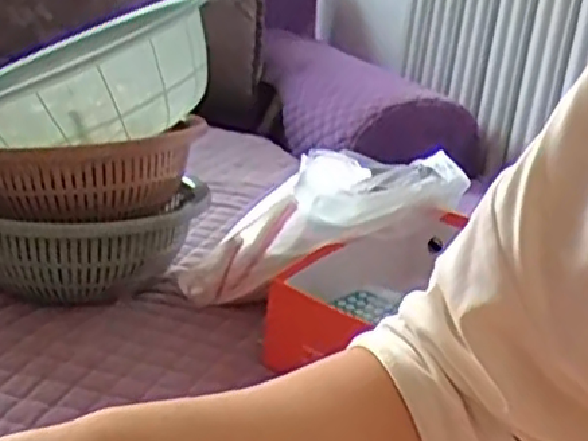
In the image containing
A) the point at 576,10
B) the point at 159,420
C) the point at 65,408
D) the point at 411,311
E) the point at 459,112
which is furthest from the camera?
the point at 459,112

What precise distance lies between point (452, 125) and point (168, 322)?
0.972 metres

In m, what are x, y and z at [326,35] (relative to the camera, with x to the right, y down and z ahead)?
(0.107, -0.612, 2.695)

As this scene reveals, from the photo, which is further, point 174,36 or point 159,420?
point 174,36

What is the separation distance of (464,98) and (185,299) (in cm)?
114.2

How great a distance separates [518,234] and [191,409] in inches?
5.20

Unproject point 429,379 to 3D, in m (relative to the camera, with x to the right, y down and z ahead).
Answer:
(0.055, 0.064, 0.328)

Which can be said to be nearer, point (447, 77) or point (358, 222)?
point (358, 222)

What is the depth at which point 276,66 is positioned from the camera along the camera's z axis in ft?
7.271

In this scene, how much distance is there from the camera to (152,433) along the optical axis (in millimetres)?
231

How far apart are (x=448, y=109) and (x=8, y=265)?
105.8 cm

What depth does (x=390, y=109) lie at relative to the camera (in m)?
1.643

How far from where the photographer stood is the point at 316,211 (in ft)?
2.749

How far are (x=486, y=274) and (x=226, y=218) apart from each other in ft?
3.020

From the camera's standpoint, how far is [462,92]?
1.889 meters

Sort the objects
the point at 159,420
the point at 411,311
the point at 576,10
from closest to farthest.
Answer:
the point at 159,420
the point at 411,311
the point at 576,10

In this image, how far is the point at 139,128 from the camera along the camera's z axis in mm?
845

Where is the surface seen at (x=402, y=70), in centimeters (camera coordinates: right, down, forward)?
(28.7, -39.5, 214.0)

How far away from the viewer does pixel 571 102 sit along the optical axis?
0.285 m

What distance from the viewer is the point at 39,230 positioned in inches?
30.67

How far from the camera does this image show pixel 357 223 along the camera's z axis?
34.36 inches

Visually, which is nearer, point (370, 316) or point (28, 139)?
point (370, 316)

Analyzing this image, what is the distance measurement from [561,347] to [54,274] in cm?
63.0
